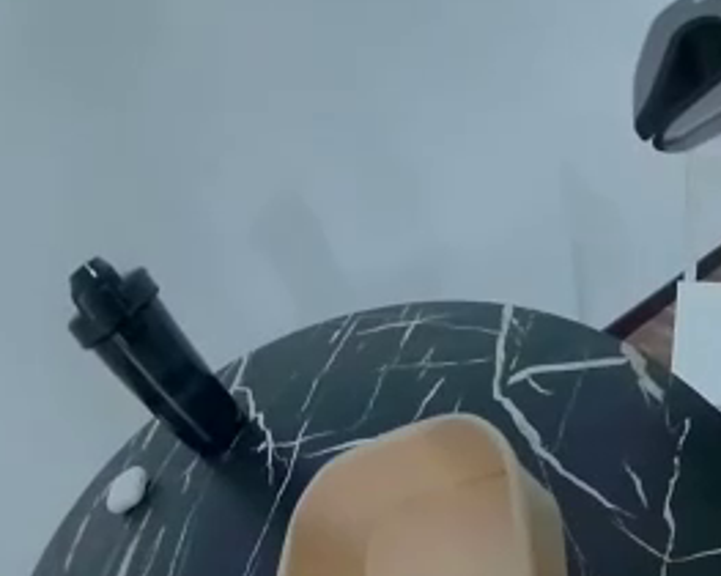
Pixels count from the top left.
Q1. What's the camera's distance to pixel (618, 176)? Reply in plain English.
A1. Measured from the camera, pixel (618, 176) is 105.7 centimetres away.

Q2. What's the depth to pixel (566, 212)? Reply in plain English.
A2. The camera sees pixel (566, 212) at a depth of 103.8 centimetres.

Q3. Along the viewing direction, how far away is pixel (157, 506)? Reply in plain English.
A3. The z-distance from the camera to pixel (157, 506) is 42.0 centimetres.

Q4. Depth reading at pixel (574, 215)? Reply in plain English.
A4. Pixel (574, 215) sits 104.9 centimetres from the camera.

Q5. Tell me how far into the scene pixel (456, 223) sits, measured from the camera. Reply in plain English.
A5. Pixel (456, 223) lies at roughly 95.0 centimetres from the camera.

